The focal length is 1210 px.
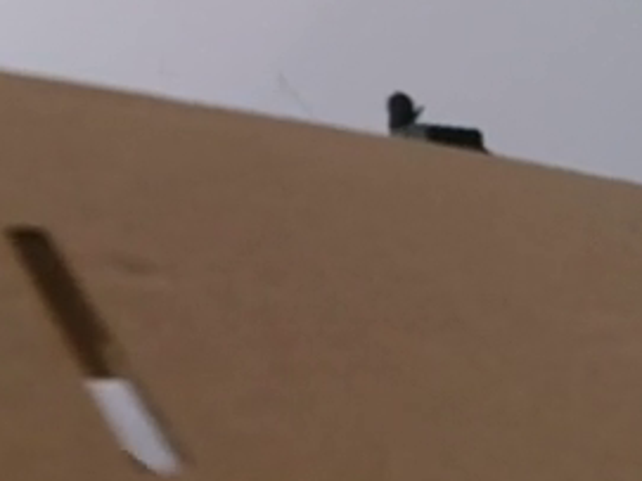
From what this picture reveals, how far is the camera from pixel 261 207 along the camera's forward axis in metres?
0.137

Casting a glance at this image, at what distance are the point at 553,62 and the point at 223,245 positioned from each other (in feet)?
2.136

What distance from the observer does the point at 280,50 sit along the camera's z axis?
724 millimetres

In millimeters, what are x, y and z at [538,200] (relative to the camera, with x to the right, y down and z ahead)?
(34, -6, 189)

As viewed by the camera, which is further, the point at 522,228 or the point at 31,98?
the point at 522,228

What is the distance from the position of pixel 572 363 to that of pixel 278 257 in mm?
40

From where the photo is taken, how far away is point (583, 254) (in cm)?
18.0

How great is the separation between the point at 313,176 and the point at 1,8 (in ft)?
1.943

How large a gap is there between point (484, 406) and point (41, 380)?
0.051 metres

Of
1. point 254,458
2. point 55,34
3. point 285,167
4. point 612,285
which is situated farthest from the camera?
point 55,34

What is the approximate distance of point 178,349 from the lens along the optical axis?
0.346 feet

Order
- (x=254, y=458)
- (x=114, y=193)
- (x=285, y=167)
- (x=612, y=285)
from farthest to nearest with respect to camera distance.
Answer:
(x=612, y=285), (x=285, y=167), (x=114, y=193), (x=254, y=458)

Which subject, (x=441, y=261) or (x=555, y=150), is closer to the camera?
(x=441, y=261)

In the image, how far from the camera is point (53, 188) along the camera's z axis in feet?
0.387

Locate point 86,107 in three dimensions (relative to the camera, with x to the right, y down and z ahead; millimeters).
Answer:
(-27, -15, 137)

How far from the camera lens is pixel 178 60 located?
0.716 metres

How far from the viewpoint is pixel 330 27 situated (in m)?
0.727

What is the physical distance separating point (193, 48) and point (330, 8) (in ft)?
0.284

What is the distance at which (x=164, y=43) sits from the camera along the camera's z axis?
28.12 inches

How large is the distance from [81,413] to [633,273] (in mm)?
115

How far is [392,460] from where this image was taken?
4.25 inches

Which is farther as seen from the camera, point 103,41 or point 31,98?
point 103,41

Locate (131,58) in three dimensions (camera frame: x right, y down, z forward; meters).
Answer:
(-0.112, -0.109, 0.712)
